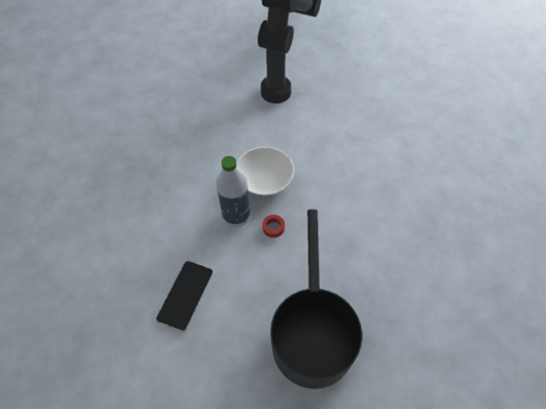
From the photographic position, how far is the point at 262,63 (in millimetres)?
1389

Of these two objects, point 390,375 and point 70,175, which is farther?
point 70,175

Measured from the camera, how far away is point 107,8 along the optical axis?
5.048ft

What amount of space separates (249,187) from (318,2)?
0.621 metres

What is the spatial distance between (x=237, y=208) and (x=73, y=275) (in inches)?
15.40

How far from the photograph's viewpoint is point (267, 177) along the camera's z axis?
3.802 ft

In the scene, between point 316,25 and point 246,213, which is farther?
point 316,25

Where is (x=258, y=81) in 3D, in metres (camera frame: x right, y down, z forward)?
(-0.041, -0.358, 1.348)

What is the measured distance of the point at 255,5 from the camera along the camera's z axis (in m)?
1.540

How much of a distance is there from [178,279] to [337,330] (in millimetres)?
354

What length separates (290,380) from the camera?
899 mm

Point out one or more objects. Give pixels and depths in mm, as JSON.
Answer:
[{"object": "phone", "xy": [185, 296], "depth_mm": 989}, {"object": "bowl", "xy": [266, 169], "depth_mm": 1172}, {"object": "bottle", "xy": [233, 193], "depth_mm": 969}]

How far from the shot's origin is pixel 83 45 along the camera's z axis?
56.63 inches

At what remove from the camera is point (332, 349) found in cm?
93.1

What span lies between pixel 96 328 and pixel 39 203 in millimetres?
369

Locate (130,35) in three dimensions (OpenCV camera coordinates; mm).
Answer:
(-447, -533, 1463)

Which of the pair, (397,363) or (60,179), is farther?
(60,179)

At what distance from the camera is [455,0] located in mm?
1547
